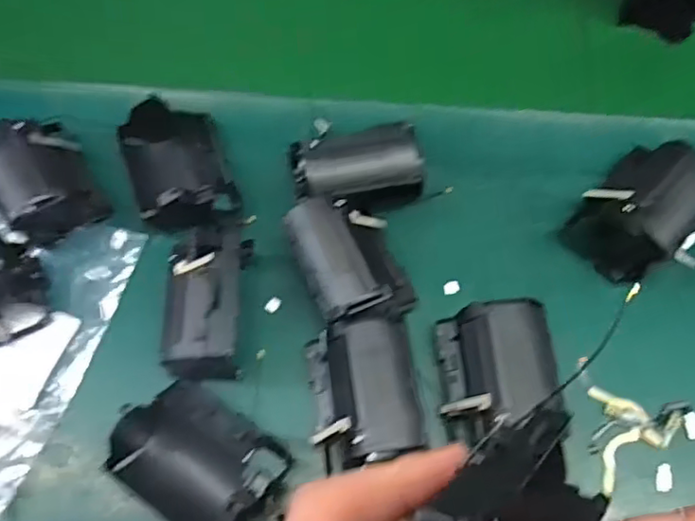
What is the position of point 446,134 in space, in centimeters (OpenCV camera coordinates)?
(5.8, -7.3, 35.3)

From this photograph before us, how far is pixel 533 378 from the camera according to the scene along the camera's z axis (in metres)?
0.270

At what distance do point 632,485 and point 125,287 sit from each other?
10.84 inches

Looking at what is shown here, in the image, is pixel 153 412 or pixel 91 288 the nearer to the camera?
pixel 153 412

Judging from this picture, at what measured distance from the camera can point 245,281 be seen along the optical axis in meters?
0.331

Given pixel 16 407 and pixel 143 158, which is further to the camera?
pixel 143 158

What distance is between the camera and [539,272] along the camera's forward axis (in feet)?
1.078

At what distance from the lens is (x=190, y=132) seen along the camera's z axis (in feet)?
1.231

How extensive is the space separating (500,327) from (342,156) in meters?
0.117

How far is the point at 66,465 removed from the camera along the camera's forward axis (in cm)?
29.5

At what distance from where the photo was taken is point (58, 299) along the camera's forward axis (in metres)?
0.329

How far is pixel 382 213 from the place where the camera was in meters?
0.343

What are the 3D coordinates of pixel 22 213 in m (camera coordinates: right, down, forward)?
(-0.170, -0.025, 0.317)

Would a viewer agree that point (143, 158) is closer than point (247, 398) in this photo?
No

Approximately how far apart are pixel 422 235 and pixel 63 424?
21.2 cm

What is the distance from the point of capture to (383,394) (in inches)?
10.39

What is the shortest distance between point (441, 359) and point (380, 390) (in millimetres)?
47

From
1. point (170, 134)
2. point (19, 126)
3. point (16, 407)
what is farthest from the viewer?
point (170, 134)

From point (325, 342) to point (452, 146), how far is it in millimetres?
141

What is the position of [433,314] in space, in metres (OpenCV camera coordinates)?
(0.045, 0.028, 0.319)

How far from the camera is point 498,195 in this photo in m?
0.345

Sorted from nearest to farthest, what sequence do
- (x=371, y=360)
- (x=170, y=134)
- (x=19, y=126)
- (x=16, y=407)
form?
(x=371, y=360) < (x=16, y=407) < (x=19, y=126) < (x=170, y=134)

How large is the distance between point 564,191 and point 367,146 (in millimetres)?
117
